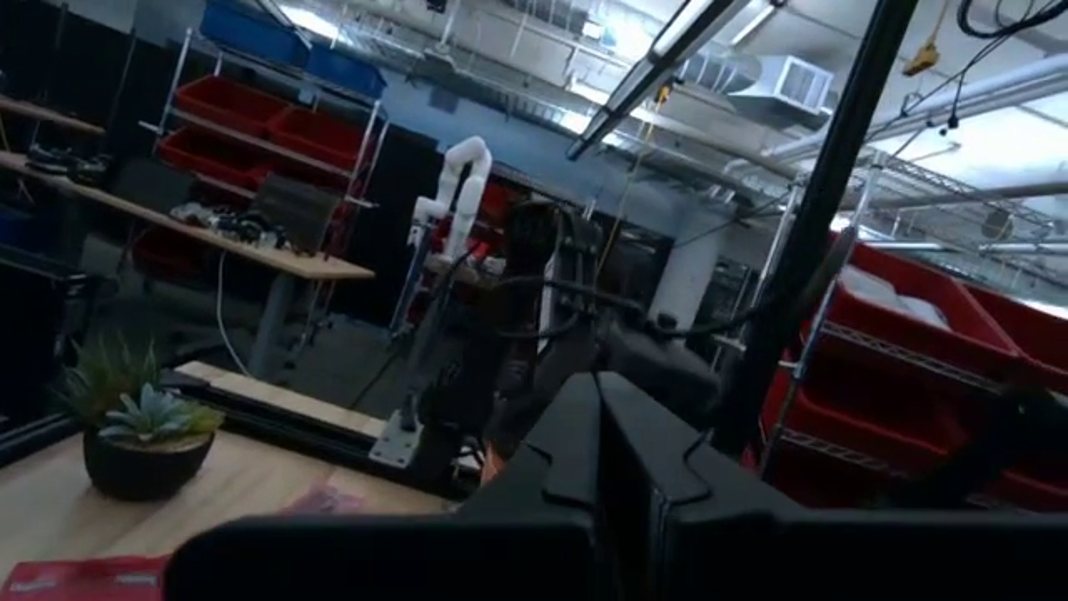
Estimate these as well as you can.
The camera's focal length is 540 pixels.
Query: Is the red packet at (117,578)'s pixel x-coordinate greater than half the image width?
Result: No
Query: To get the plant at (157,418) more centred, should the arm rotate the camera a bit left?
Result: Yes
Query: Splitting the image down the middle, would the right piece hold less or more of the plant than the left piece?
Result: Less
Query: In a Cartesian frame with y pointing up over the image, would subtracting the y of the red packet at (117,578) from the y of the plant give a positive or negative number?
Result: Positive
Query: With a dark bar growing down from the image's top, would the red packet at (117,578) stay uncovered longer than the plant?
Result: Yes
